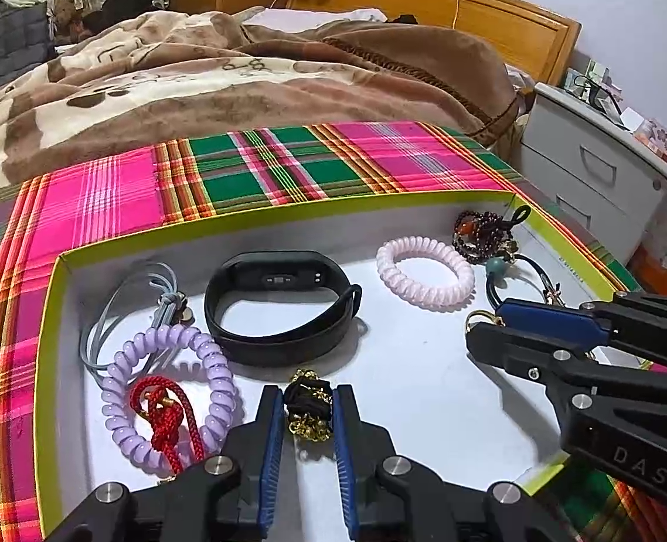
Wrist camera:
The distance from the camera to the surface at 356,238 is 8 inches.
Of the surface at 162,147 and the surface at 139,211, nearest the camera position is the surface at 139,211.
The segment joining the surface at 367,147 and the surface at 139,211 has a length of 8 inches.
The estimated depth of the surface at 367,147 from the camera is 13 inches.
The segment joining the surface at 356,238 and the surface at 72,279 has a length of 6 inches.
